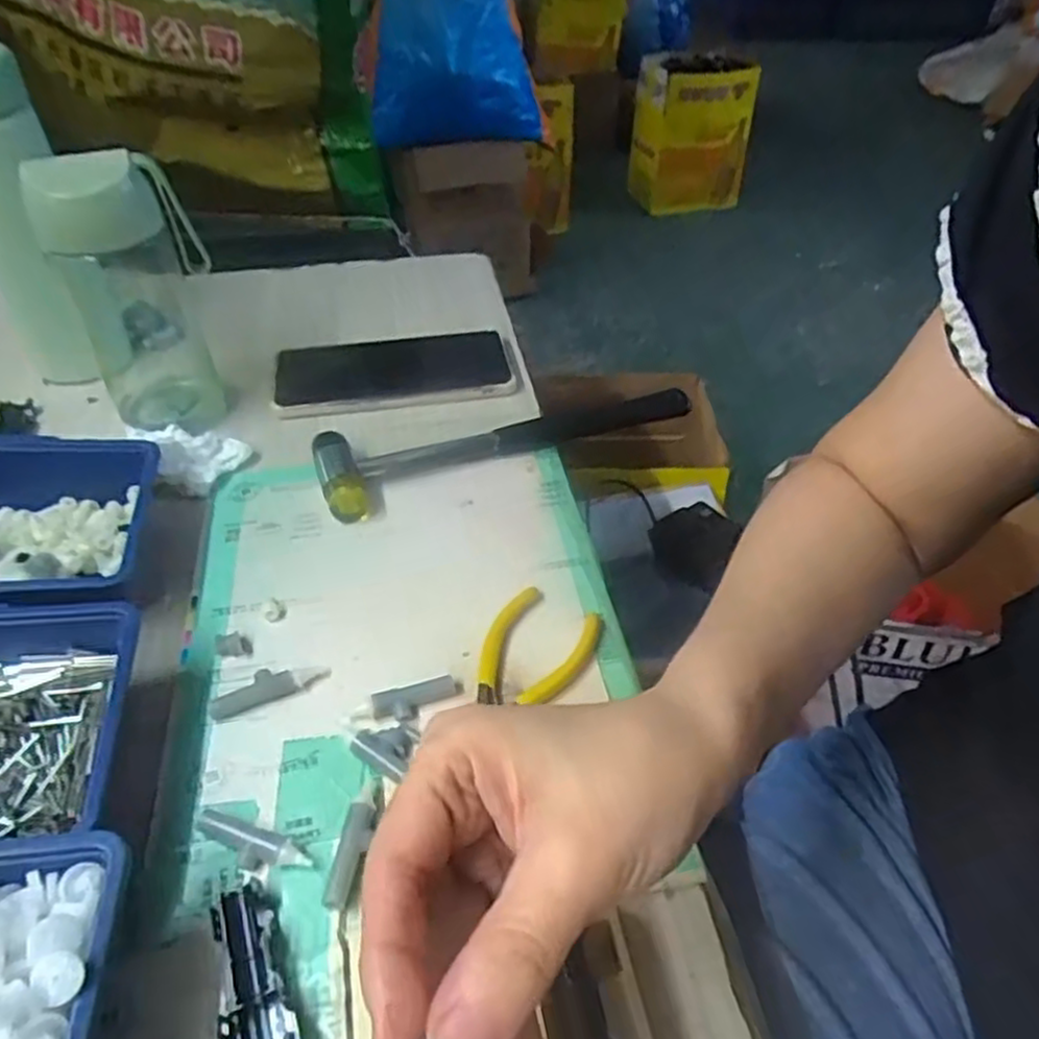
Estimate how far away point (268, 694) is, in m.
0.335
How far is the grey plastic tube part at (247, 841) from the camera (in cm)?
28.6
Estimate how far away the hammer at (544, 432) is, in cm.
46.1
